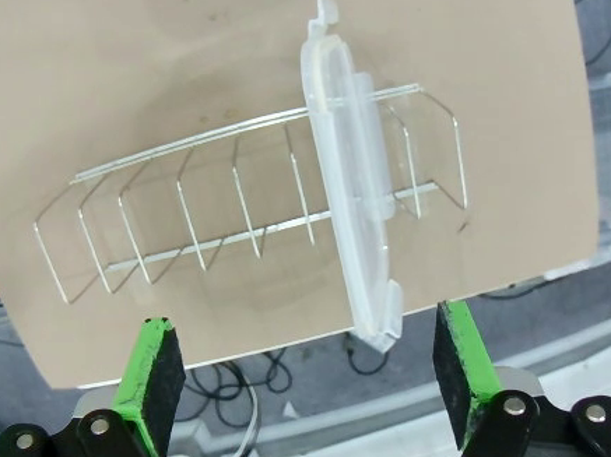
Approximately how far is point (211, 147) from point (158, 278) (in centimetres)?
13.1

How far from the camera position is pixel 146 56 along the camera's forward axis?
1.244 ft

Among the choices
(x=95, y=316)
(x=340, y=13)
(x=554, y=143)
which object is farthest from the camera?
(x=95, y=316)

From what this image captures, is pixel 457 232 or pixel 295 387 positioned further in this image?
pixel 295 387

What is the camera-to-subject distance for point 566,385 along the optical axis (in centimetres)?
147.5

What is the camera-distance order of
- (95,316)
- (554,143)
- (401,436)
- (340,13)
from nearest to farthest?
(340,13) < (554,143) < (95,316) < (401,436)

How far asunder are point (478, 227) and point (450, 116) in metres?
0.106

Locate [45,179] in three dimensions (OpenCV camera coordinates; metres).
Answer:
(-0.231, -0.042, 0.410)

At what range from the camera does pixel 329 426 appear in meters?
1.614

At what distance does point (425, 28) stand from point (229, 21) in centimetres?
15.6

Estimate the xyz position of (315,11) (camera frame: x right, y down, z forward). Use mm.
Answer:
(7, -169, 374)

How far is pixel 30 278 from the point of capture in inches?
17.46

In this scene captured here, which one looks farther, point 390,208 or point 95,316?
point 95,316

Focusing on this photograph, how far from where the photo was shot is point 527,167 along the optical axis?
0.427 meters

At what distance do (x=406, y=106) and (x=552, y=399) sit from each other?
141.6 centimetres

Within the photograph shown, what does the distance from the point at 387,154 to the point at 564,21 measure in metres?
0.201

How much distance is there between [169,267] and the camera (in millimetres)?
444

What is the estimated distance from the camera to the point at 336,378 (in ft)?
5.217

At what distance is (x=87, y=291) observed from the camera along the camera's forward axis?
0.450 m

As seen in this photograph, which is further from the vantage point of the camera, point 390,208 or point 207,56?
point 390,208

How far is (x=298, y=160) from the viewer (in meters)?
0.415

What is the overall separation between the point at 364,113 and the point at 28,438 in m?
0.343

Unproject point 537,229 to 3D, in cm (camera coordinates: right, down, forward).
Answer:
(22.0, 0.2, 44.9)
